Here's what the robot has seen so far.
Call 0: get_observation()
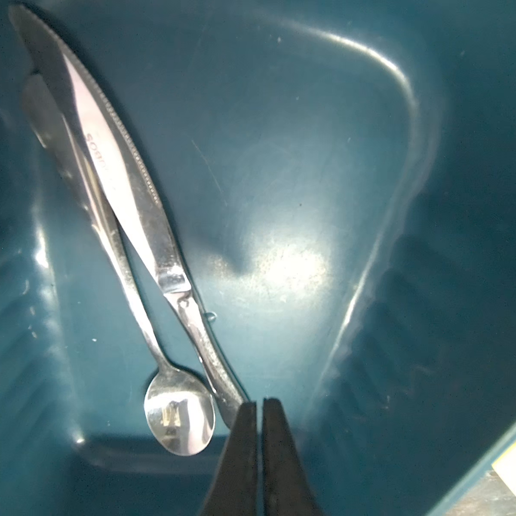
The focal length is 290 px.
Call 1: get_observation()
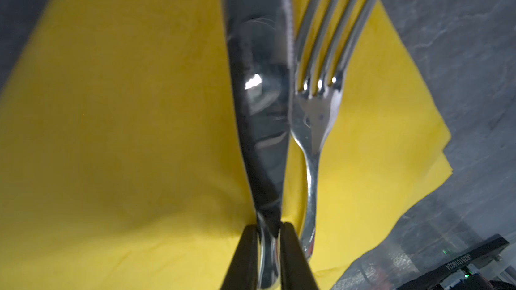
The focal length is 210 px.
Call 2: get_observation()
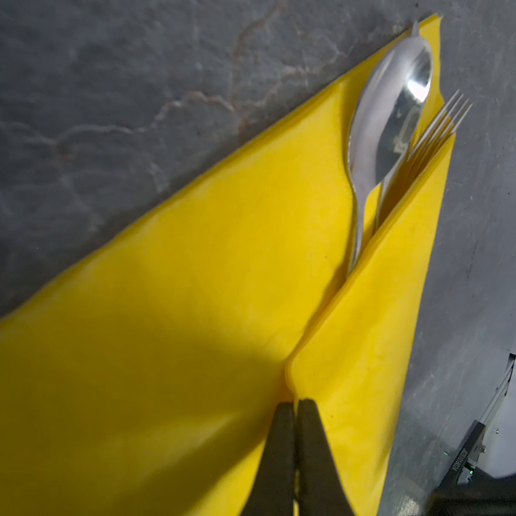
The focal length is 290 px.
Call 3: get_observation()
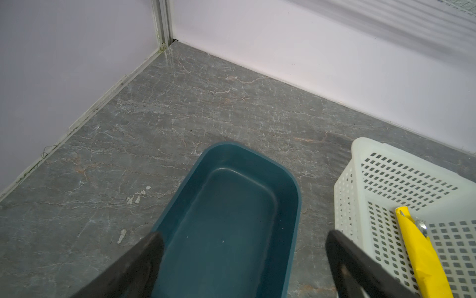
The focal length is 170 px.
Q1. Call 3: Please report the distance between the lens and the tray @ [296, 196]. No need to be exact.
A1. It's roughly 10 inches from the lens.

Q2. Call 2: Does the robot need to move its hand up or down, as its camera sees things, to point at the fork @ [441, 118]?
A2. Up.

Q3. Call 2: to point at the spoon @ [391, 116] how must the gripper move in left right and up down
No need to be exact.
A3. 1 inch to the right and 3 inches up should do it.

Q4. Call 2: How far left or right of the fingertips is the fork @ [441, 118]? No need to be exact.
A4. 3 inches to the right, more or less.

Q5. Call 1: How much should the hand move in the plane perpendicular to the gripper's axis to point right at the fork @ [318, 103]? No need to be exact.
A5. Just 1 inch to the right and 2 inches up.

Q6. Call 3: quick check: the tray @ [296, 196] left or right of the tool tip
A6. Pretty sure it's right.

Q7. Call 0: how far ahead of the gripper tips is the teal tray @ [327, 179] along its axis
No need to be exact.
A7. The teal tray @ [327, 179]: 2 inches.

